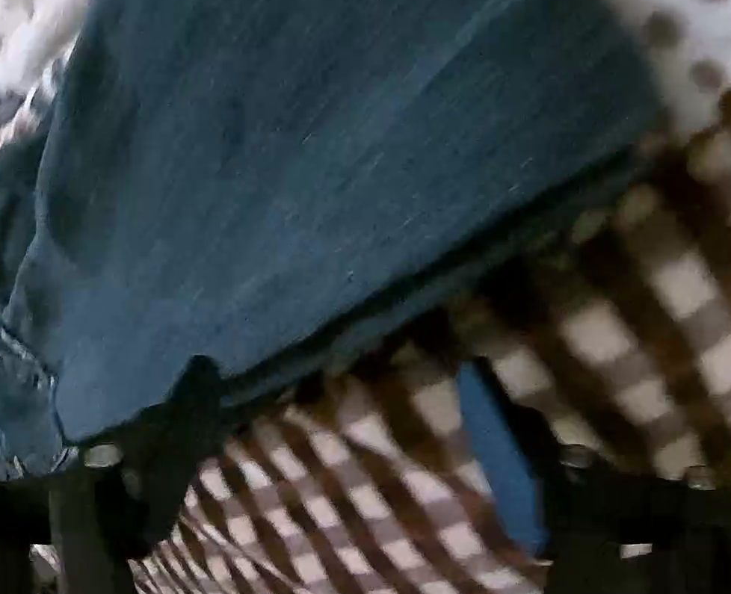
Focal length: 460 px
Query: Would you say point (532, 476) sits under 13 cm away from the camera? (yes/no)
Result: yes
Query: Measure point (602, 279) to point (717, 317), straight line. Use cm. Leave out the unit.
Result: 4.3
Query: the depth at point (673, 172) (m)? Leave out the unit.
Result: 0.110
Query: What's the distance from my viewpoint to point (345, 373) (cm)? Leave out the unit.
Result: 18.8
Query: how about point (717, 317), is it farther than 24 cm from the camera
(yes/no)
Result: no
